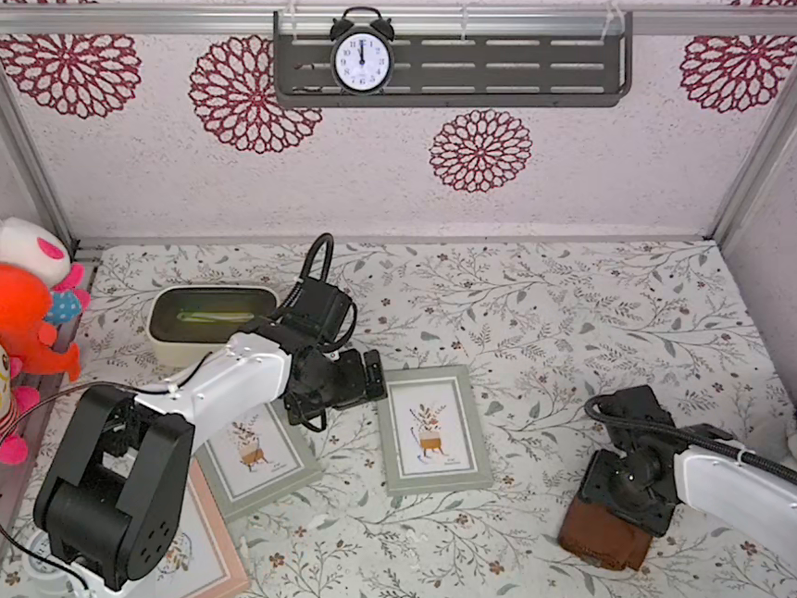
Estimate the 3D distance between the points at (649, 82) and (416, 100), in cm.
37.9
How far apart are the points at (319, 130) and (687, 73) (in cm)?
56.7
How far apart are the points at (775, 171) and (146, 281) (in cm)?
106.4
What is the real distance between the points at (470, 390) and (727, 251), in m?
0.60
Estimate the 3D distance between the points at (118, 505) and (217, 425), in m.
0.12
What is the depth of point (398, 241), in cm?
126.1
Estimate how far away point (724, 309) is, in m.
1.15
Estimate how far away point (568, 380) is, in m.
1.06
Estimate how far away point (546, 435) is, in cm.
99.4
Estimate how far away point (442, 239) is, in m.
1.27
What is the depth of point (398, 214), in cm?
124.8
